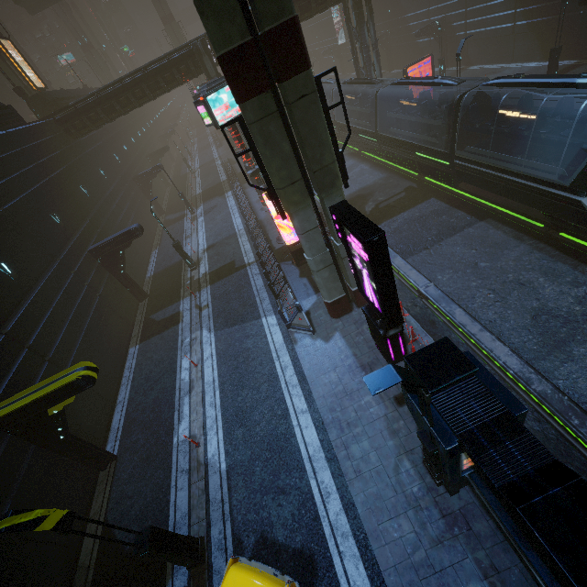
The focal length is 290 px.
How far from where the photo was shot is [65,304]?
49.0 feet

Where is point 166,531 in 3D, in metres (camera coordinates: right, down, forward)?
(-3.43, 6.43, 7.93)

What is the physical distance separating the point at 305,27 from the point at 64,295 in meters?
80.0

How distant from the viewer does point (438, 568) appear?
6.91 meters

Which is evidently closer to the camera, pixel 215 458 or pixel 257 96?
pixel 257 96

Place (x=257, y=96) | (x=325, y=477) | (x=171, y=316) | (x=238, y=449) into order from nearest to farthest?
(x=257, y=96) → (x=325, y=477) → (x=238, y=449) → (x=171, y=316)

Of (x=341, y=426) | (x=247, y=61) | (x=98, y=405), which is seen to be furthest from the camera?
(x=98, y=405)

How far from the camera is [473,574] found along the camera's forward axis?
664 cm

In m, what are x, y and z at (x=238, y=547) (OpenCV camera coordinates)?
(-1.61, 7.49, 8.67)

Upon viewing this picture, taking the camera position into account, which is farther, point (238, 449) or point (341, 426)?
point (238, 449)

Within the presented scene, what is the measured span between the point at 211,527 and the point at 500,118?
1955 centimetres

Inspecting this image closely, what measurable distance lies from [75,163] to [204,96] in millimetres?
15237

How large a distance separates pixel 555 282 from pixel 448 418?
10.3 metres

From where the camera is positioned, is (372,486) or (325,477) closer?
(372,486)

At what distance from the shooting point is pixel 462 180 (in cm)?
1628

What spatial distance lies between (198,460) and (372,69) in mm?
32933

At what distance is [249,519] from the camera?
908 centimetres

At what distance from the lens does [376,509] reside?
26.6ft

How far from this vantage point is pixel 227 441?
1123 cm

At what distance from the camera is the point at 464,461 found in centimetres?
681

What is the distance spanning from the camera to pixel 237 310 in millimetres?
16812

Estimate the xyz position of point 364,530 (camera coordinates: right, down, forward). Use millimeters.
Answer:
(1910, 6371, 7887)

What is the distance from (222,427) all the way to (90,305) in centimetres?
1099
